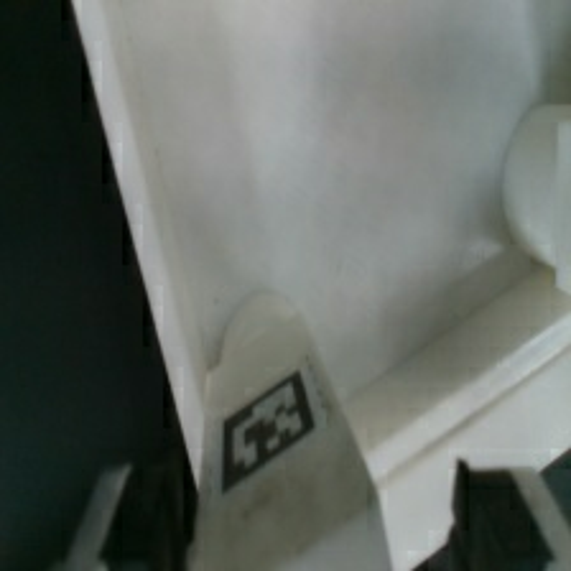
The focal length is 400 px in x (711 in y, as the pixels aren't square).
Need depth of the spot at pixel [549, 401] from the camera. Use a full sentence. Relative to the camera, the spot at pixel [549, 401] sits at a depth of 0.138 meters.
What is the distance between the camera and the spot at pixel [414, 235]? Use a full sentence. In this image, the depth of the spot at pixel [414, 235] is roughly 0.152 meters.
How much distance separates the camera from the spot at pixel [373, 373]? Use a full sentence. From the viewpoint of this photo, the spot at pixel [373, 373] is 0.156 meters away.
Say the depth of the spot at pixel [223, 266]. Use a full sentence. In camera coordinates, the spot at pixel [223, 266] has a depth of 0.143 meters.
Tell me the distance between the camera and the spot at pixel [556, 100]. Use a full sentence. The distance from the camera to the spot at pixel [556, 100] is 0.154 meters.
